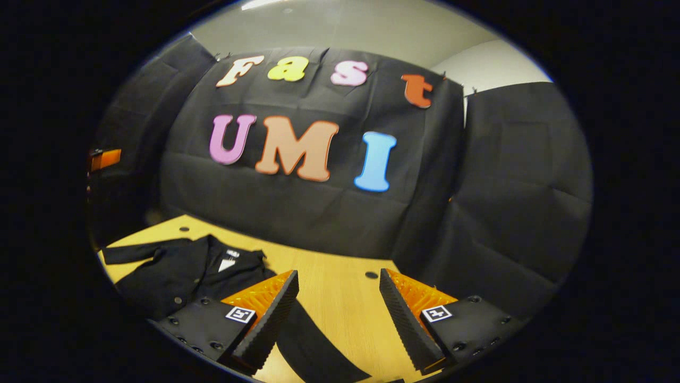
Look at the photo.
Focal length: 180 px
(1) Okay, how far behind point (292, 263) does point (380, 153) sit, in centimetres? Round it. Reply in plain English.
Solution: It's 24 cm deeper.
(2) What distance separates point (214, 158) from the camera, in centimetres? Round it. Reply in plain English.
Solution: Roughly 74 cm.
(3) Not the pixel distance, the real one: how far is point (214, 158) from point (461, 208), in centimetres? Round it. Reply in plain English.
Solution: Around 140 cm, point to point.
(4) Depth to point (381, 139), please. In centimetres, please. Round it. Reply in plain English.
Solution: Roughly 76 cm from the viewpoint.
